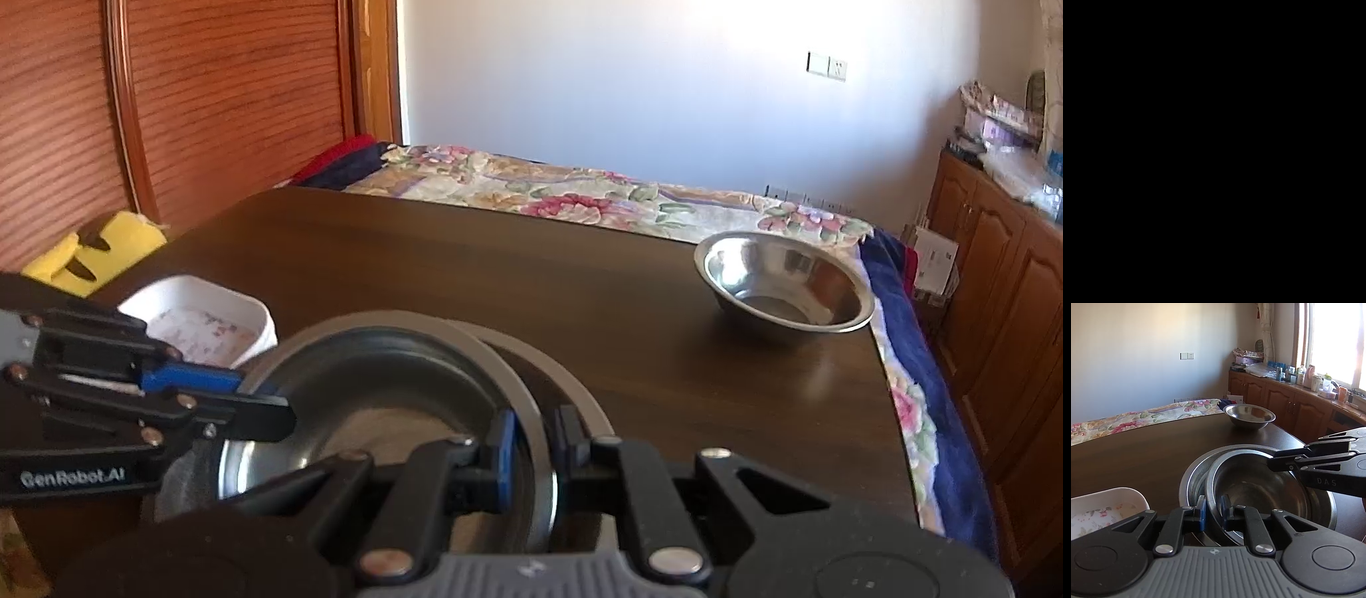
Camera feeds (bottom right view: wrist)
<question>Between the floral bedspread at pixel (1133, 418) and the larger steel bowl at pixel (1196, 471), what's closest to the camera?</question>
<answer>the larger steel bowl</answer>
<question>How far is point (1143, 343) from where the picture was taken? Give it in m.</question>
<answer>1.467 m</answer>
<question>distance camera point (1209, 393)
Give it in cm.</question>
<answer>213.8 cm</answer>
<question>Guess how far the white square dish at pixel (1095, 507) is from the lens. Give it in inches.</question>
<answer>6.7 in</answer>
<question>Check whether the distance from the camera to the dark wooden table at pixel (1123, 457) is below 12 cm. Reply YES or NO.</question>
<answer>NO</answer>
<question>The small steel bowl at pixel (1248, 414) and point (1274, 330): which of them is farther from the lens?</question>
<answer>point (1274, 330)</answer>
